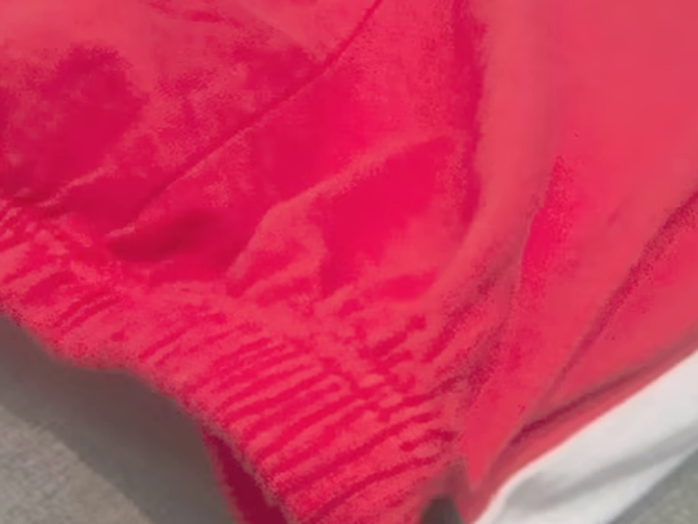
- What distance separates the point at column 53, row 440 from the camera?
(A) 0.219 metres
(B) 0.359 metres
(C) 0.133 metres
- C
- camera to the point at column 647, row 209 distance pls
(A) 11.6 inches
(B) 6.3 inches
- B
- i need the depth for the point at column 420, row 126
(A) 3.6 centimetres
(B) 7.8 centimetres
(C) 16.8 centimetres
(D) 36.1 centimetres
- C
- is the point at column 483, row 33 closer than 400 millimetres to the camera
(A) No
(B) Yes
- B
